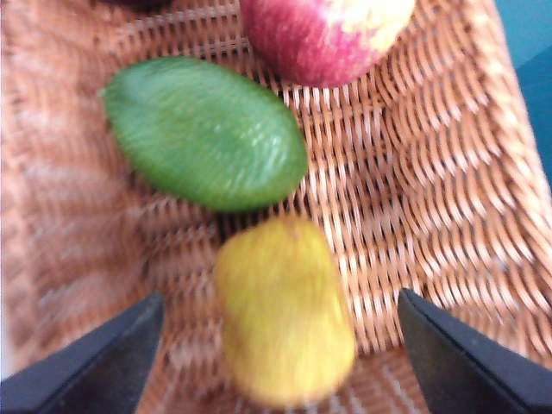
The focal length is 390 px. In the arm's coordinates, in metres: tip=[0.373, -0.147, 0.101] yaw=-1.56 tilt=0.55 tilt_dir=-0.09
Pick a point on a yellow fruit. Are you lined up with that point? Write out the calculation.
Yellow fruit: at (285, 319)
Spot straight below the gripper: (282, 298)
Offset right in the image ≈ 0.001 m
Offset up in the image ≈ -0.007 m
Image right, in the arm's axes = (cos(yaw), sin(yaw)) = (cos(-1.56), sin(-1.56)) = (0.011, -1.000)
Image up, in the arm's axes = (-sin(yaw), cos(yaw)) = (1.000, 0.011)
Move = offset right × image right + offset up × image up = 0.001 × (0.011, -1.000) + (-0.007) × (1.000, 0.011) = (-0.007, -0.001) m
New position = tip + move = (0.373, -0.147) + (-0.007, -0.001) = (0.366, -0.148) m
Length of the move = √((-0.007)² + (-0.001)²) = 0.007 m
Lined up (within 0.02 m)? 0.007 < 0.02, so yes
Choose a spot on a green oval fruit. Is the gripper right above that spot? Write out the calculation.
Green oval fruit: at (207, 134)
Spot straight below the gripper: (282, 298)
Offset right in the image ≈ -0.027 m
Offset up in the image ≈ 0.059 m
Image right, in the arm's axes = (cos(yaw), sin(yaw)) = (cos(-1.56), sin(-1.56)) = (0.011, -1.000)
Image up, in the arm's axes = (-sin(yaw), cos(yaw)) = (1.000, 0.011)
Move = offset right × image right + offset up × image up = -0.027 × (0.011, -1.000) + 0.059 × (1.000, 0.011) = (0.059, 0.028) m
New position = tip + move = (0.373, -0.147) + (0.059, 0.028) = (0.432, -0.119) m
Length of the move = √(0.059² + 0.028²) = 0.065 m
Lined up (within 0.02 m)? 0.065 ≥ 0.02, so no
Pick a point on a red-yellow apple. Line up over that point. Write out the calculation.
Red-yellow apple: at (323, 34)
Spot straight below the gripper: (282, 298)
Offset right in the image ≈ 0.016 m
Offset up in the image ≈ 0.096 m
Image right, in the arm's axes = (cos(yaw), sin(yaw)) = (cos(-1.56), sin(-1.56)) = (0.011, -1.000)
Image up, in the arm's axes = (-sin(yaw), cos(yaw)) = (1.000, 0.011)
Move = offset right × image right + offset up × image up = 0.016 × (0.011, -1.000) + 0.096 × (1.000, 0.011) = (0.096, -0.015) m
New position = tip + move = (0.373, -0.147) + (0.096, -0.015) = (0.469, -0.162) m
Length of the move = √(0.096² + (-0.015)²) = 0.097 m
Already lined up (within 0.02 m)? 0.097 ≥ 0.02, so no
